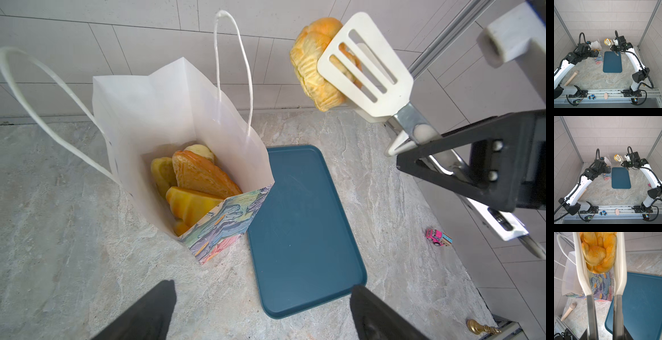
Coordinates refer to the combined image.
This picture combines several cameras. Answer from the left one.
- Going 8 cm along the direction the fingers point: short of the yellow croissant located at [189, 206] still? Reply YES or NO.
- YES
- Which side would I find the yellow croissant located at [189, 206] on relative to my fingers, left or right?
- left
